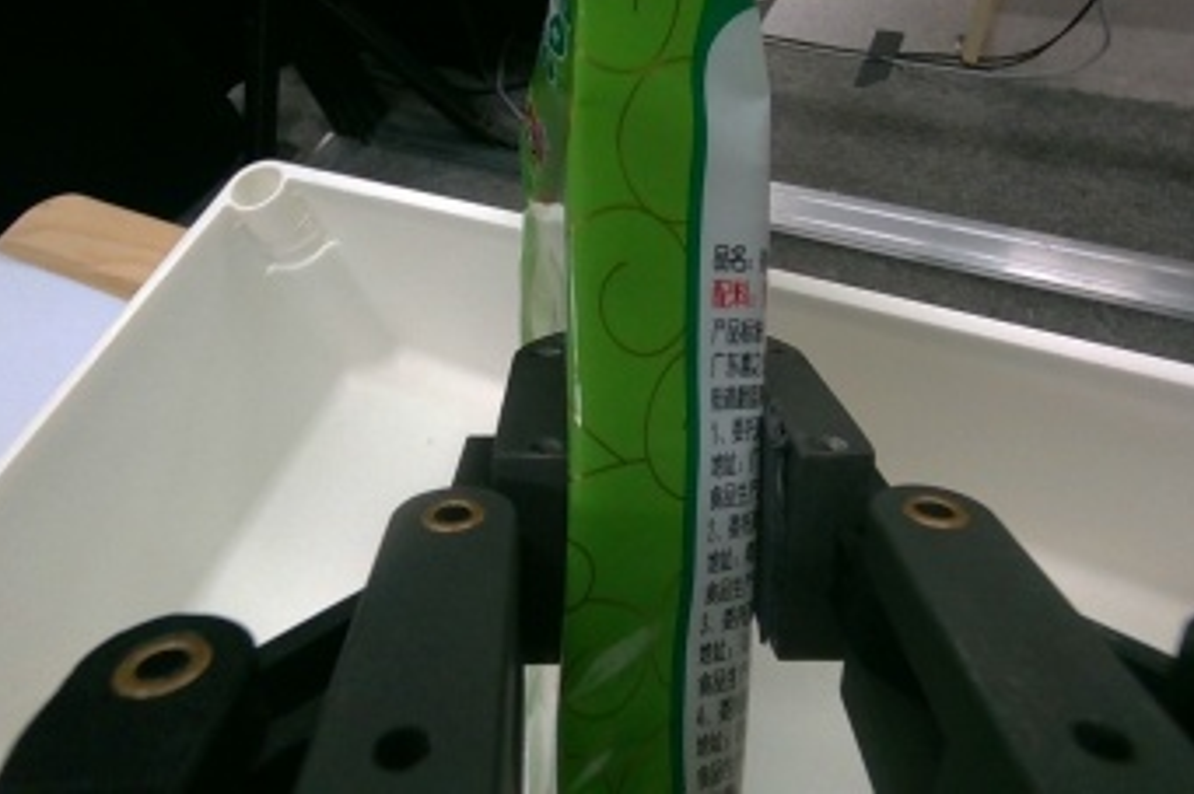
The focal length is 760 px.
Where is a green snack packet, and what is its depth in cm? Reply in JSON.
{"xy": [649, 110], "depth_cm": 7.2}
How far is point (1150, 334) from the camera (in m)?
0.971
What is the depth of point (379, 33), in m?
1.254
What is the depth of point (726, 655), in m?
0.081
